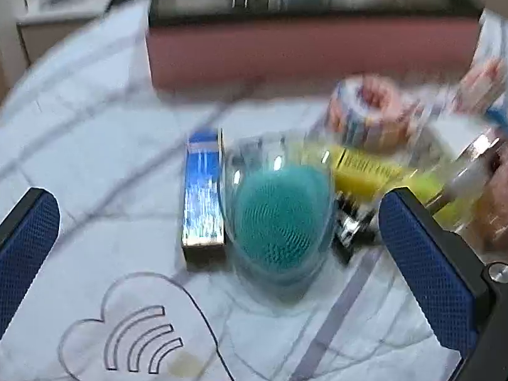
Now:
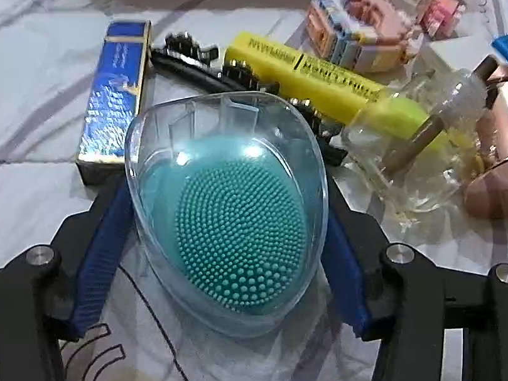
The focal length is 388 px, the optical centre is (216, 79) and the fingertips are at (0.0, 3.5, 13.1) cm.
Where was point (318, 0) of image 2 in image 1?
[337, 91]
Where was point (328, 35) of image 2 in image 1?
[342, 123]
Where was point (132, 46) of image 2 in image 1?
[211, 153]
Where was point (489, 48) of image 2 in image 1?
[481, 121]
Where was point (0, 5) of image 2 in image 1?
[83, 99]
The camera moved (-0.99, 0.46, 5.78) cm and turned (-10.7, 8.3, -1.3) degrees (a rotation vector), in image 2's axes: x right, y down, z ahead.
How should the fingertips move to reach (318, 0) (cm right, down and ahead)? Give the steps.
In image 1: (337, 91)
Lens distortion: small
Without the rotation = (337, 91) rotated by (10.7, -8.3, 1.3) degrees = (279, 21)
Disparity in x = 279 - 318 = -39 px
Pixels from centre = 279 - 216 = 63 px
Depth = (focal length × move right - pixels from centre × move ahead) / disparity = (388 × (-0.99) - 63 × 5.78) / (-39) = (-384.12 - 364.14) / (-39) = -748.26 / (-39) = 19.2 cm
Right of the camera ≈ 5.3 cm
Down from the camera ≈ -4.1 cm
From the fingertips = (right, down, depth) - fingertips = (5.3, -4.1, 19.2) - (0.0, 3.5, 13.1) = (5.3, -7.6, 6.1) cm
If I closed now, would that point be between the fingertips? no
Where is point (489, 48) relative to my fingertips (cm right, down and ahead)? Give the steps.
In image 1: (481, 121)
Lens distortion: noticeable, but triangulation still works here
Without the rotation = (481, 121) rotated by (10.7, -8.3, 1.3) degrees = (405, 53)
Disparity in x = 405 - 489 = -84 px
Pixels from centre = 405 - 216 = 189 px
Depth = (focal length × move right - pixels from centre × move ahead) / disparity = (388 × (-0.99) - 189 × 5.78) / (-84) = (-384.12 - 1092.42) / (-84) = -1476.54 / (-84) = 17.6 cm
Right of the camera ≈ 15.2 cm
Down from the camera ≈ -1.7 cm
From the fingertips = (right, down, depth) - fingertips = (15.2, -1.7, 17.6) - (0.0, 3.5, 13.1) = (15.2, -5.2, 4.5) cm
If I closed now, would that point be between the fingertips? no
